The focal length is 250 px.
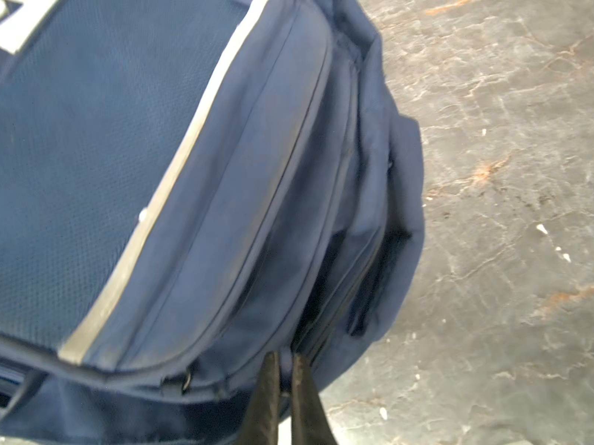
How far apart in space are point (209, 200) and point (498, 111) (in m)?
0.266

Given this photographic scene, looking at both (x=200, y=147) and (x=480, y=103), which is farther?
(x=480, y=103)

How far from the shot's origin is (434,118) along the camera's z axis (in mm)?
230

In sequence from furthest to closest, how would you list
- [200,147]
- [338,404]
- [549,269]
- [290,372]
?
[549,269]
[338,404]
[200,147]
[290,372]

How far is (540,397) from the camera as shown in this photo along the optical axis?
0.176 m

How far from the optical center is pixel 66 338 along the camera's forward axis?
8.0cm

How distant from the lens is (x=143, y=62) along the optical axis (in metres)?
0.111

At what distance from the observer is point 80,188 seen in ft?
0.306

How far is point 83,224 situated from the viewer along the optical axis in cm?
8.9

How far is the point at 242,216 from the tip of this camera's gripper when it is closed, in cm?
5.7

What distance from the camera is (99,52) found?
0.359 feet

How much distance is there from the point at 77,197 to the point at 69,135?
2.7 cm

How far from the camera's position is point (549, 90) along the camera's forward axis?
0.775 ft

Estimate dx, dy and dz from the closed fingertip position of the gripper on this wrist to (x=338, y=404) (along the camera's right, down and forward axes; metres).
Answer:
(0.034, 0.068, 0.080)

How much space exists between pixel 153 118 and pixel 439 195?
209 millimetres

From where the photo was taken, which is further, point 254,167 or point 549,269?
point 549,269

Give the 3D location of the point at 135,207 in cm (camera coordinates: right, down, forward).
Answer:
(-6.2, -0.5, 9.3)

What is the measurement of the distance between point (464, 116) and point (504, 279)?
13.4 cm

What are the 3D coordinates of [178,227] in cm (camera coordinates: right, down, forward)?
(-4.6, 0.2, 9.4)

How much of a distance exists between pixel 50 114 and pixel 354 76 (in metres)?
0.152

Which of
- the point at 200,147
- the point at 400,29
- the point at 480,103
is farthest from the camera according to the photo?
the point at 400,29

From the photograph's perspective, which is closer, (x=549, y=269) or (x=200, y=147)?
(x=200, y=147)

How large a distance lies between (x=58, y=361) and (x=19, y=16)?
17.8 cm

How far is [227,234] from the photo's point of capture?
102mm

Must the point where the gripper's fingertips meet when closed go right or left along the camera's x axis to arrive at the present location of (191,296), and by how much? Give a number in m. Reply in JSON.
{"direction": "left", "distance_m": 0.035}

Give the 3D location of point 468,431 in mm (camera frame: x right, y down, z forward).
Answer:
(113, 130, 170)

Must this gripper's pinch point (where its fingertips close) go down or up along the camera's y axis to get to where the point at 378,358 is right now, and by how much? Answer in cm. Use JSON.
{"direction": "down", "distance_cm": 4.1}
